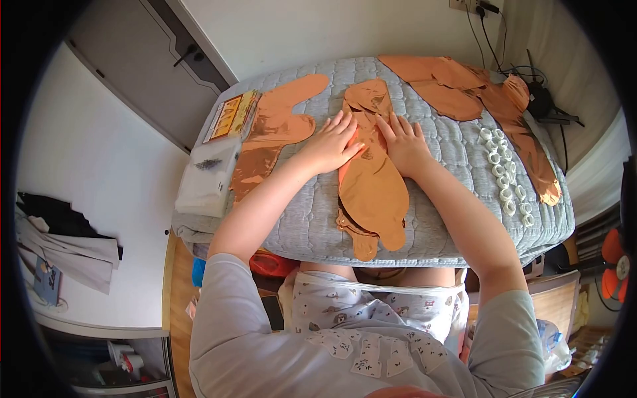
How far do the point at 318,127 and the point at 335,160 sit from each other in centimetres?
12.6

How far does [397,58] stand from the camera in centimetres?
48.9

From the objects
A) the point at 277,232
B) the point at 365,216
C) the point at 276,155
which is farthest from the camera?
the point at 276,155

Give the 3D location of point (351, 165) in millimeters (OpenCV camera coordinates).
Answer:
(49, -80, 389)

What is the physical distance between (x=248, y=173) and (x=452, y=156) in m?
0.466

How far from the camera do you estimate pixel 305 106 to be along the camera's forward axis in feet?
1.638

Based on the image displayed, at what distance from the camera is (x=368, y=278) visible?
3.371ft

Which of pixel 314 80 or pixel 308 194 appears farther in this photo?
pixel 314 80

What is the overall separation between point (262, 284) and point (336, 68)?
805mm

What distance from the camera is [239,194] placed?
1.455 ft

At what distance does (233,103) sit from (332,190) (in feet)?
1.618

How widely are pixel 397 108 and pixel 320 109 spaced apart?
195 mm

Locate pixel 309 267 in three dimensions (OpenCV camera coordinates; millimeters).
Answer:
(-49, 179, 588)

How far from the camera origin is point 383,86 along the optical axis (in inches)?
18.08

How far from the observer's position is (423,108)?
1.347 ft

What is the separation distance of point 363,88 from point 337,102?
0.269 ft

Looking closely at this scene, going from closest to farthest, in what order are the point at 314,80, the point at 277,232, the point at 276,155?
1. the point at 277,232
2. the point at 276,155
3. the point at 314,80

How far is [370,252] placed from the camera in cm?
34.5

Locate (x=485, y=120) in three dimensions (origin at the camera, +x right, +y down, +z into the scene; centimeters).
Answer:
(39.9, -21.6, 35.8)

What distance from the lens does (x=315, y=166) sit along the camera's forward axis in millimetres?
378

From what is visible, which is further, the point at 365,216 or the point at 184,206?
the point at 184,206

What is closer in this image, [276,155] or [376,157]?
[376,157]

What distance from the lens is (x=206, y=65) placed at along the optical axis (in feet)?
2.250
